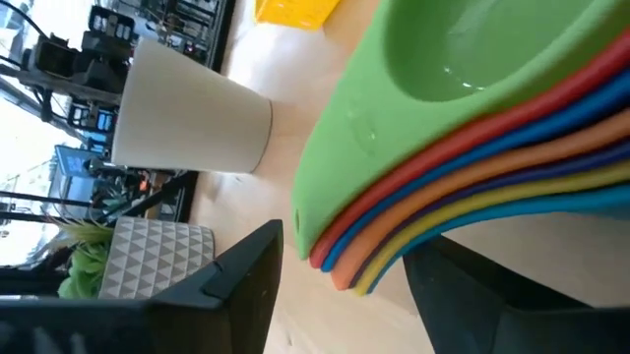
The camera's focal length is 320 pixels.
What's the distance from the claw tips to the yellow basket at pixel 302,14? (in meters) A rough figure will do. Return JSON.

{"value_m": 0.22}

